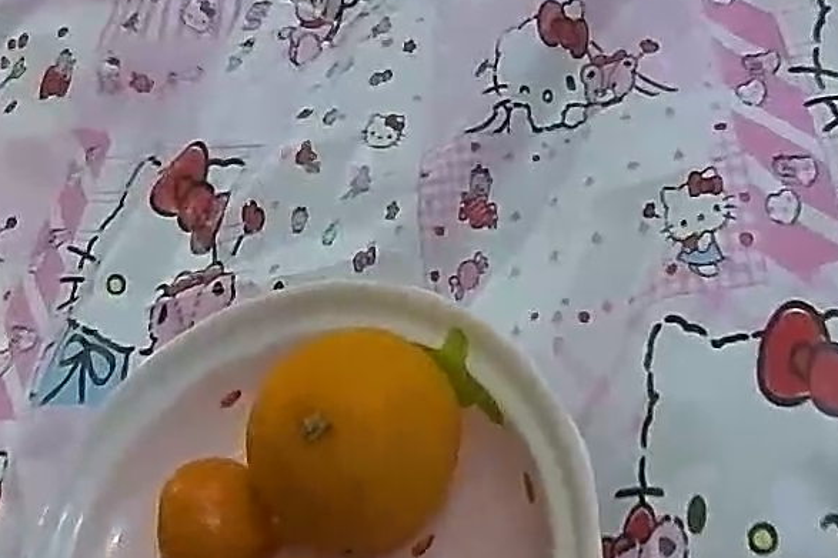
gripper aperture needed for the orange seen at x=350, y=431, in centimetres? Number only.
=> 6.0
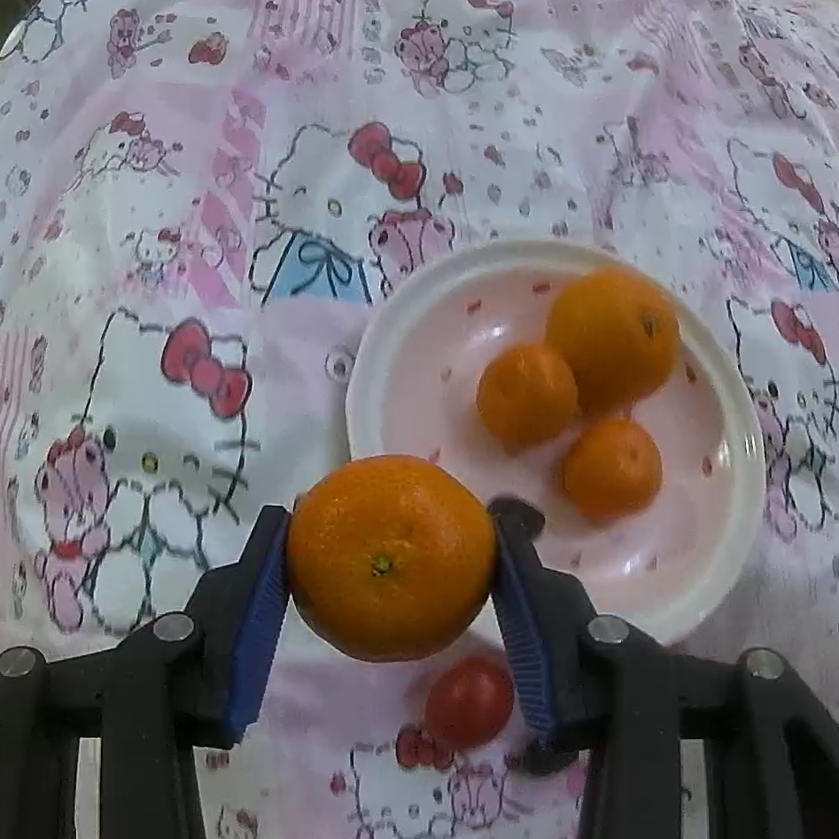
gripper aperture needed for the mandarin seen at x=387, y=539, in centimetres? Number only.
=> 4.1
